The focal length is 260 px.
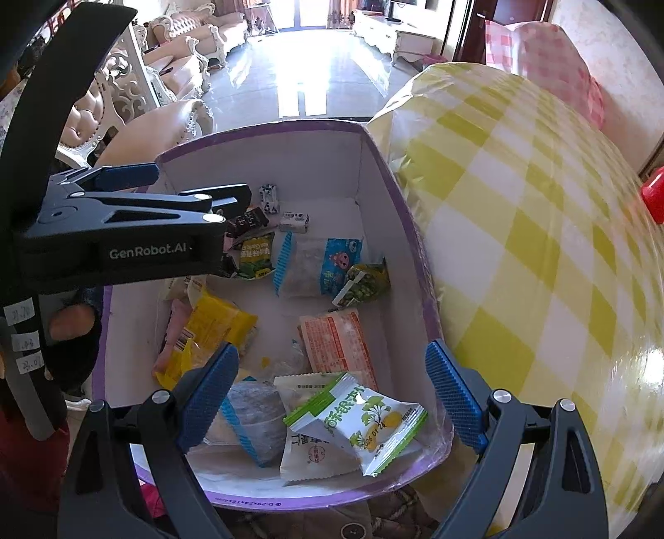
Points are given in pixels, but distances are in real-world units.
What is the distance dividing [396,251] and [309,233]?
0.436 feet

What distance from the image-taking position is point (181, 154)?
0.762 ft

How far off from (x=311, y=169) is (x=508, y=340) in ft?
0.882

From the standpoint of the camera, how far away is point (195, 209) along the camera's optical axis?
0.092 m

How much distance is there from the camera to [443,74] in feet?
1.013

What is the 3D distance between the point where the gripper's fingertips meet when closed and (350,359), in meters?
0.077

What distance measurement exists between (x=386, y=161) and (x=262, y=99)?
2.068 metres

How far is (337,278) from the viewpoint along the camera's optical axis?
0.243 metres

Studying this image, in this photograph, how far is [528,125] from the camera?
0.853 feet

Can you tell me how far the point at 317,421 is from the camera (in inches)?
5.36

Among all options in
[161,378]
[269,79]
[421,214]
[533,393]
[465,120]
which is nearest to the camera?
[533,393]

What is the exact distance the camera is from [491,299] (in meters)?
0.140

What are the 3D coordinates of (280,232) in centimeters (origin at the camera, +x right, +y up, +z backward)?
(-6.3, 5.1, -29.9)

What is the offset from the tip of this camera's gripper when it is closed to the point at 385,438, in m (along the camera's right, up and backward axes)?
(0.029, -0.057, 0.007)

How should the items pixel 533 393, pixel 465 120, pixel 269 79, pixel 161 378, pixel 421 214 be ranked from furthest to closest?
pixel 269 79 > pixel 465 120 > pixel 161 378 > pixel 421 214 > pixel 533 393

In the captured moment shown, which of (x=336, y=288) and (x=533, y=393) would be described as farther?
(x=336, y=288)

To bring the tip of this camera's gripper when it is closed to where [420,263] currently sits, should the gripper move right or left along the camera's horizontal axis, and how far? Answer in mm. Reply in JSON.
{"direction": "right", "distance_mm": 56}

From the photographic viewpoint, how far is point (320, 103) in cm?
162.4

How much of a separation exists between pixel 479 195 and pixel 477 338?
11.8 cm

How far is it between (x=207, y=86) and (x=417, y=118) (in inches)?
101.60

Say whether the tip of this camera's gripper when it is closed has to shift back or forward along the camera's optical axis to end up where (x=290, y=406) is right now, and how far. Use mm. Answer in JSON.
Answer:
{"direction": "forward", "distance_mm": 22}

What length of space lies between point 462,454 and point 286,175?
1.047 feet

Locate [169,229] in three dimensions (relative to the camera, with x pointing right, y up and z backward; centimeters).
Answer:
(-5.4, 1.5, -7.1)

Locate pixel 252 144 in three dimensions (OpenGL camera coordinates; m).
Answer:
(-0.091, 0.148, -0.250)

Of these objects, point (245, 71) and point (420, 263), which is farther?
point (245, 71)

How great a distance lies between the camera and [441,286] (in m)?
0.147

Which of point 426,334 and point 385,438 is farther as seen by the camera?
point 426,334
